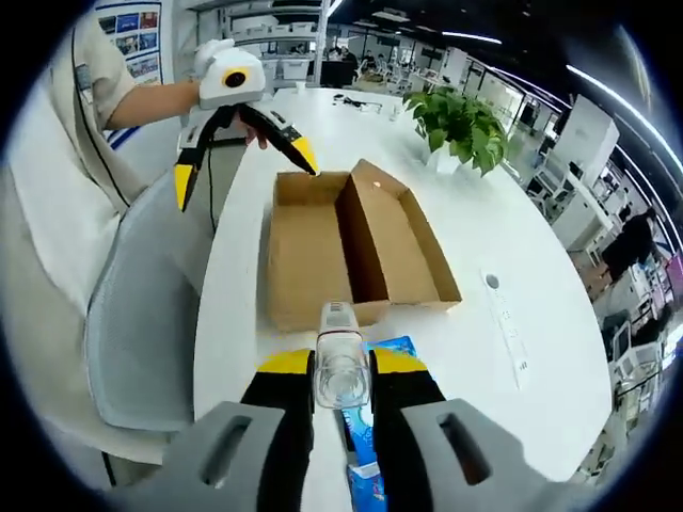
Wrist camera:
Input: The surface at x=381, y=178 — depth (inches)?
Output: It's 18.8in away.
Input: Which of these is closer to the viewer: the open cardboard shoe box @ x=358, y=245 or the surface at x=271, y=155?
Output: The open cardboard shoe box @ x=358, y=245, it seems.
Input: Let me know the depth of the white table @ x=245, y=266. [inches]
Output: Maybe 15.1in.
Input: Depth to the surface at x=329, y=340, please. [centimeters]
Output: It's 12.1cm away.
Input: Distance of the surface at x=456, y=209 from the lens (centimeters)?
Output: Close to 57.5cm.
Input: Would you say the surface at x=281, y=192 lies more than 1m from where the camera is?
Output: no
